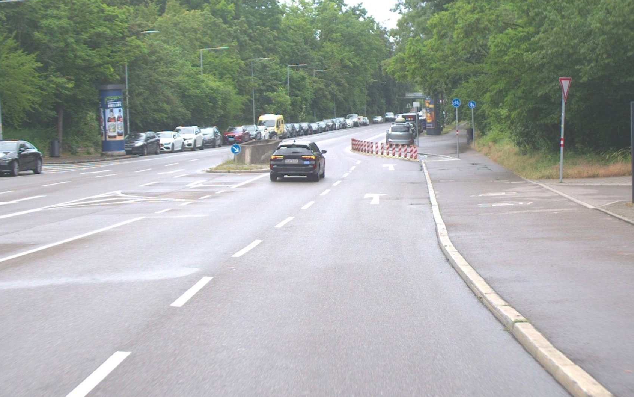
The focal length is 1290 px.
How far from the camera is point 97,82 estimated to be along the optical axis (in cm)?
7508

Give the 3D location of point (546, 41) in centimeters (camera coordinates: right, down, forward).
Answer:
(826, -561, 4628)

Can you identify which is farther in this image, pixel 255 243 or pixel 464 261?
pixel 255 243

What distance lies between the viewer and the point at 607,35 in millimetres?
42503

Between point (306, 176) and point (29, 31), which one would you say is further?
point (29, 31)

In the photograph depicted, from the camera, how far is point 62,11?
72.2 meters

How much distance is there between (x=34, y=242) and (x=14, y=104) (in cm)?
4670

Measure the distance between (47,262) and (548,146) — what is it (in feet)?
133

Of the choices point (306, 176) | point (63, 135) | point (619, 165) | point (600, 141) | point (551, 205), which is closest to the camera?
point (551, 205)

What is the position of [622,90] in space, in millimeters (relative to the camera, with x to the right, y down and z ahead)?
(10374, -3638, 43653)

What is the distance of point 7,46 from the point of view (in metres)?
65.7

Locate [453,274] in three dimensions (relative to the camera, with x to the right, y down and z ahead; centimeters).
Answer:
(179, 98, 1687)

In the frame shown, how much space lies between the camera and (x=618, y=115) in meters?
45.9

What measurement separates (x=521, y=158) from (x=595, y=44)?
38.4 feet

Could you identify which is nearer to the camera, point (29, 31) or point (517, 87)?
point (517, 87)

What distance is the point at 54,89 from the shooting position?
236ft

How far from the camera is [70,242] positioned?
21245 mm

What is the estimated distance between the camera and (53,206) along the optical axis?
3119cm

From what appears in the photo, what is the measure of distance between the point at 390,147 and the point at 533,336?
198ft

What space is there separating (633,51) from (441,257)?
24167 millimetres

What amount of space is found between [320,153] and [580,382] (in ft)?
120

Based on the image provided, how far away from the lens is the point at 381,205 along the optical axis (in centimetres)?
3177

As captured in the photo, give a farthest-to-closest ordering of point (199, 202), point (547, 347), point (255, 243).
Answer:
1. point (199, 202)
2. point (255, 243)
3. point (547, 347)
